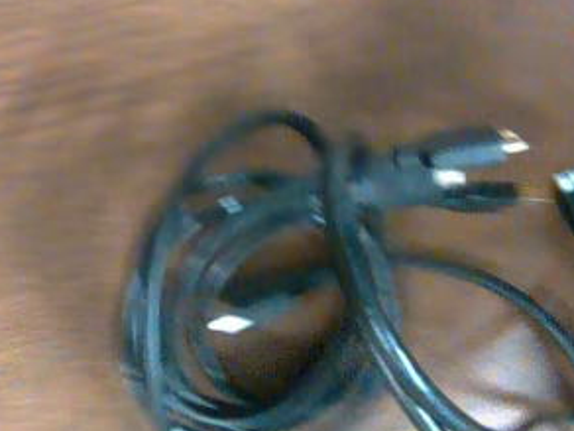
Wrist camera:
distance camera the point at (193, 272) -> 23.9 centimeters
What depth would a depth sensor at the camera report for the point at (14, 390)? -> 22.3 centimeters
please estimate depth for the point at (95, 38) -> 23.9 centimeters
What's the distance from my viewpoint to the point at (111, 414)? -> 23.1 centimeters
